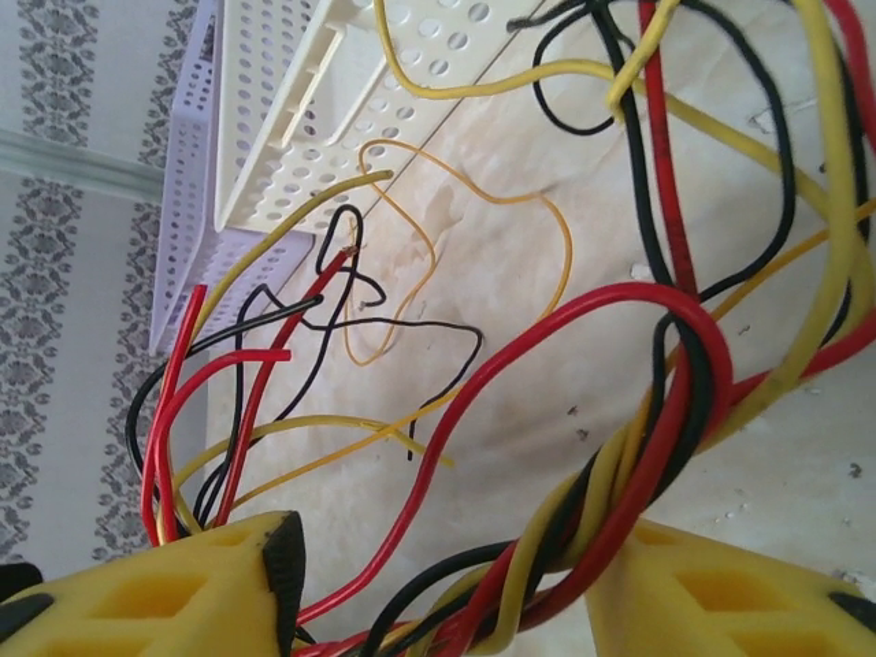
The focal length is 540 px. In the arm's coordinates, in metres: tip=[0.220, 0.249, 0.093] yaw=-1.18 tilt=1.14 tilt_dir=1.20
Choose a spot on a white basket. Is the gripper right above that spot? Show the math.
White basket: pixel (336, 101)
Going straight down, the gripper lands at: (715, 509)
Offset right in the image: about -0.118 m
Offset up in the image: about 0.170 m
Image right, in the arm's axes = (cos(yaw), sin(yaw)) = (cos(-1.18), sin(-1.18)) = (0.381, -0.925)
Image up, in the arm's axes = (-sin(yaw), cos(yaw)) = (0.925, 0.381)
Move = offset right * image right + offset up * image up = -0.118 * (0.381, -0.925) + 0.170 * (0.925, 0.381) = (0.112, 0.174) m
New position = tip + move = (0.220, 0.249) + (0.112, 0.174) = (0.332, 0.423) m
Distance to move = sqrt(0.112^2 + 0.174^2) = 0.207 m
Lined up (within 0.02 m)? 0.207 >= 0.02, so no
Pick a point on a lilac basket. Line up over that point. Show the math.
Lilac basket: pixel (196, 253)
Going straight down, the gripper lands at: (715, 509)
Offset right in the image: about -0.303 m
Offset up in the image: about 0.154 m
Image right, in the arm's axes = (cos(yaw), sin(yaw)) = (cos(-1.18), sin(-1.18)) = (0.381, -0.925)
Image up, in the arm's axes = (-sin(yaw), cos(yaw)) = (0.925, 0.381)
Move = offset right * image right + offset up * image up = -0.303 * (0.381, -0.925) + 0.154 * (0.925, 0.381) = (0.027, 0.339) m
New position = tip + move = (0.220, 0.249) + (0.027, 0.339) = (0.247, 0.588) m
Distance to move = sqrt(0.027^2 + 0.339^2) = 0.340 m
Lined up already (within 0.02 m)? 0.340 >= 0.02, so no
